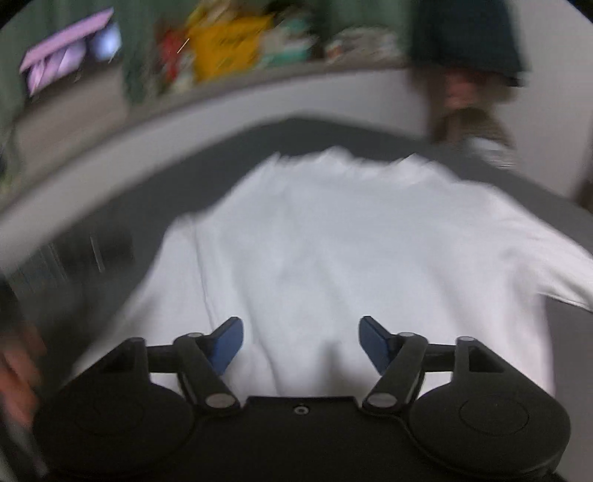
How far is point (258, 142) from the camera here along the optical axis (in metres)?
0.579

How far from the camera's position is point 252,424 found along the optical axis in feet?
0.164

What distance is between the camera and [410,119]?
4.223 ft

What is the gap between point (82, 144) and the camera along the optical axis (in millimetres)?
410

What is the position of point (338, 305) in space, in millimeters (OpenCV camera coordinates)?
(34, 43, 248)

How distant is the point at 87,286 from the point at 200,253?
0.590ft

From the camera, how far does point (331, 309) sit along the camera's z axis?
9.70 inches

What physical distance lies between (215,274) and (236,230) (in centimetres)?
7.5

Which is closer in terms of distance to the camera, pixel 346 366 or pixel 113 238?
pixel 346 366

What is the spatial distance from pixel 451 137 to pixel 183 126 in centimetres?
133.7

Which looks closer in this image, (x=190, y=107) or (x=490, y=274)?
(x=490, y=274)

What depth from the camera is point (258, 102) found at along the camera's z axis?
688mm

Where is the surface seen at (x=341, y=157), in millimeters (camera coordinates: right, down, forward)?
(70, -177, 464)

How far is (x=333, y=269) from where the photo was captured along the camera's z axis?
0.923 ft

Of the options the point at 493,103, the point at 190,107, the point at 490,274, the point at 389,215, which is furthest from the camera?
the point at 493,103

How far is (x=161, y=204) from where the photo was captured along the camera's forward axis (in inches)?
16.60

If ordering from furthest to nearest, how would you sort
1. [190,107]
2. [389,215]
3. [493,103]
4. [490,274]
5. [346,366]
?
[493,103] → [190,107] → [389,215] → [490,274] → [346,366]

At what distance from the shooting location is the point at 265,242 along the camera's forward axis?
0.324 m

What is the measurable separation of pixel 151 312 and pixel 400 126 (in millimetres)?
1408

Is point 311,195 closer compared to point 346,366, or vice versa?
point 346,366

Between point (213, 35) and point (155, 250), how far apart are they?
0.956 metres

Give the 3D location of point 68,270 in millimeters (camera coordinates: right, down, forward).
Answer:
(-369, 21, 321)

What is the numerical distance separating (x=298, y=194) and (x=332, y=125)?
34.5 cm
